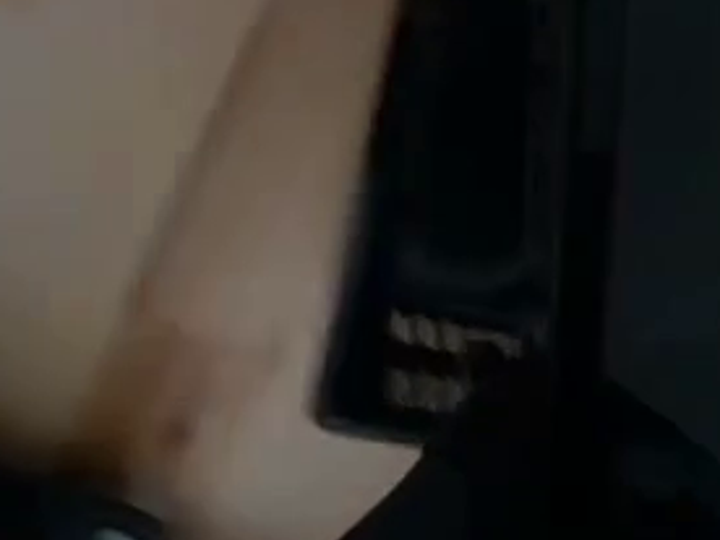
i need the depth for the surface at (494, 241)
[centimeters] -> 21.7cm
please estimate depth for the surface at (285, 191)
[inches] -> 8.9in
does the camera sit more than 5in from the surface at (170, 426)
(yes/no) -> yes
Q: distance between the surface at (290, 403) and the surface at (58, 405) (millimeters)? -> 64mm
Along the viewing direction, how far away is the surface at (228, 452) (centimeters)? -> 25.2cm
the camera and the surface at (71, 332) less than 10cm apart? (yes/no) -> no
